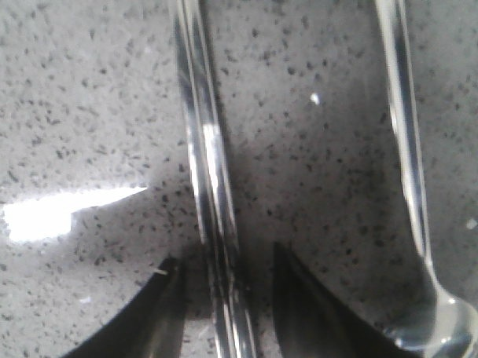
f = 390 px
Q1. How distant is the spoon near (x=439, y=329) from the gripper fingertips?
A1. 7.0 centimetres.

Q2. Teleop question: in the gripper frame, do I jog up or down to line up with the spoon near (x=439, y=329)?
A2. Down.

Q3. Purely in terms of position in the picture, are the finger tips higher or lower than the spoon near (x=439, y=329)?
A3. Higher.

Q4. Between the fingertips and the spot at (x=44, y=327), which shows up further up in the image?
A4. The fingertips.

